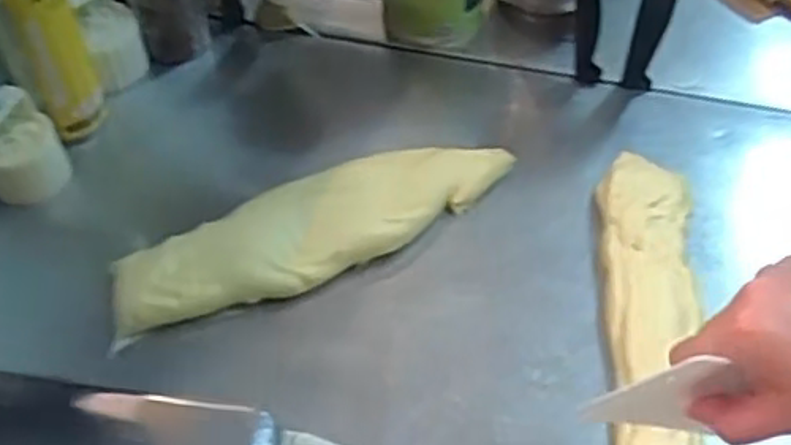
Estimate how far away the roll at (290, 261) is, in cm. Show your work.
Edge pixels: (114, 331), (510, 152)
Physical span ≈ 34.7 cm
Span in the image = √((510 − 114)² + (331 − 152)²) = 435 px
Focal length ≈ 910 px
Depth = focal length × physical span / span in the image = 910 × 34.7 / 435 = 72.6 cm
